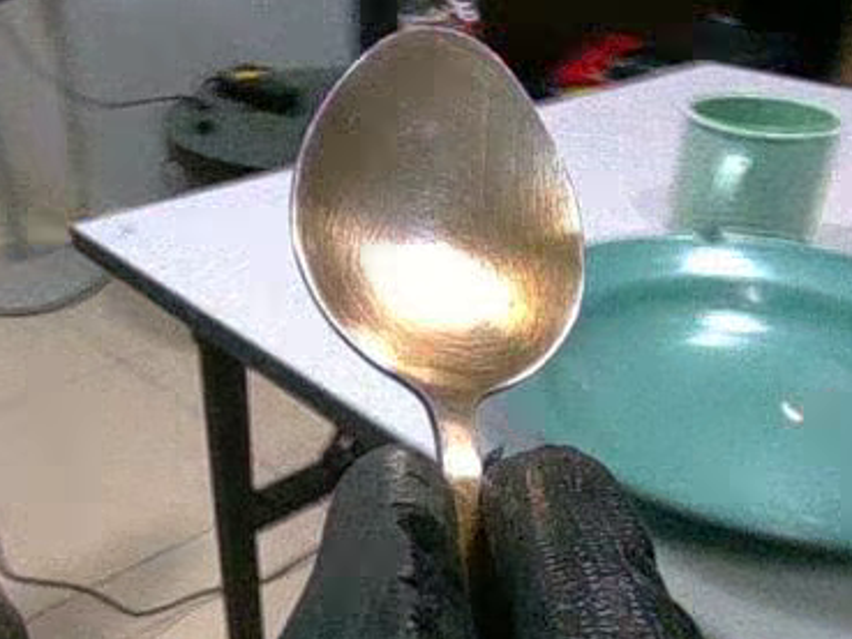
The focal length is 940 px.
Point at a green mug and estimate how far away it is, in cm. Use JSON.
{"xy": [753, 160], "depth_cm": 44.7}
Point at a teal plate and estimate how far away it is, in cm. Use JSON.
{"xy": [836, 397], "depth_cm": 37.3}
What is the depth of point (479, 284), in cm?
13.3
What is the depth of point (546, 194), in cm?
13.7
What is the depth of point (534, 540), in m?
0.079
